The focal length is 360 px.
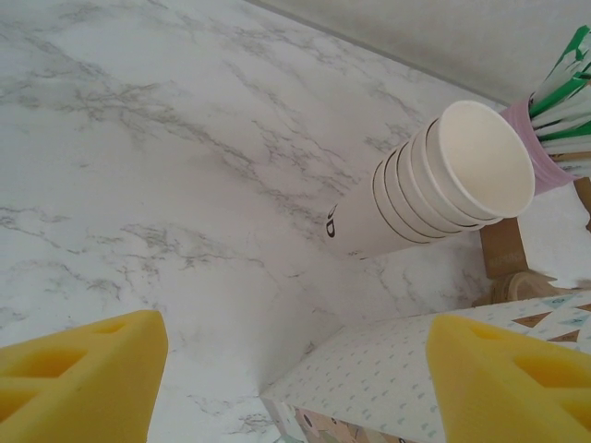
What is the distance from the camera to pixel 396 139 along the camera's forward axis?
500 mm

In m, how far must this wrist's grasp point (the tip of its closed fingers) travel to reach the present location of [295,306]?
0.265

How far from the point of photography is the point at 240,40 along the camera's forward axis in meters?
0.441

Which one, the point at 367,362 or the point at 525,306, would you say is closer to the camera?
the point at 525,306

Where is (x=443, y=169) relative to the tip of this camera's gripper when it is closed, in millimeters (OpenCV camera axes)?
(94, -62, 132)

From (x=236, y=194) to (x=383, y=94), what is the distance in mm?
289

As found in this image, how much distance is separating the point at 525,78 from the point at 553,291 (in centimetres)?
42.0

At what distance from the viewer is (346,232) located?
347mm

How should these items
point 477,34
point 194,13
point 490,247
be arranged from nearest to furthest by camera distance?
point 194,13 → point 490,247 → point 477,34

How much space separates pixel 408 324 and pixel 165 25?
1.308ft

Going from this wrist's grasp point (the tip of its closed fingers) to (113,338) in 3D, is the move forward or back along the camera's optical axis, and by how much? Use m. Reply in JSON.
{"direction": "back", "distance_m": 0.020}

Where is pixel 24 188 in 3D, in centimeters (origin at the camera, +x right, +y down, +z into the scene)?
(-21.9, -2.6, 29.0)

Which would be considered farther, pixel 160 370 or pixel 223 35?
pixel 223 35

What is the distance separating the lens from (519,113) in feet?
1.214

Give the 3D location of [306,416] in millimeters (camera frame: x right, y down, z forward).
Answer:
(8, 129, 236)

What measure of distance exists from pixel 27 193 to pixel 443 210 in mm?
323

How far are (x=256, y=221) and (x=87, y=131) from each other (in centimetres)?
17.7

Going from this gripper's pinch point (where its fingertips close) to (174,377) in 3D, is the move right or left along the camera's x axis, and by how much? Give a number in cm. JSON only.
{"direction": "left", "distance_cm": 9.7}

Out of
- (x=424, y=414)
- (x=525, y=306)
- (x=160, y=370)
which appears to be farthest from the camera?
(x=525, y=306)

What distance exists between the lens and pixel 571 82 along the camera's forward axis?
0.315m

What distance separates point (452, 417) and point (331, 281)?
29.9 centimetres

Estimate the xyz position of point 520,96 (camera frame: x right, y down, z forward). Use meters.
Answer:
(0.436, -0.239, 0.685)

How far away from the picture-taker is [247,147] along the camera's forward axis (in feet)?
1.291

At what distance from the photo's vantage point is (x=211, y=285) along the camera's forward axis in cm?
32.7

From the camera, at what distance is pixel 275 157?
40.4cm

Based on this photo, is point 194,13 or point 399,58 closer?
point 194,13

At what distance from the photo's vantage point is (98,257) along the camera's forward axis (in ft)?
0.973
